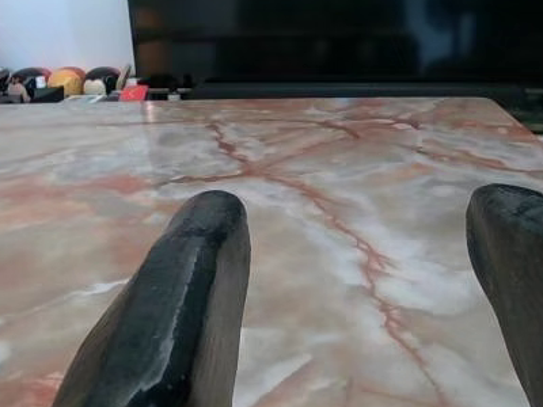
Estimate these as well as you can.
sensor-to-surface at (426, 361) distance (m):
0.270
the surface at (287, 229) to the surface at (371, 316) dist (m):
0.124
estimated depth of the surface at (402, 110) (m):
0.763
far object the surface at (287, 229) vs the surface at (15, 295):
surface at (287, 229)
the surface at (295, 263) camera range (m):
0.366
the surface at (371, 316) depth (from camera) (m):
0.307
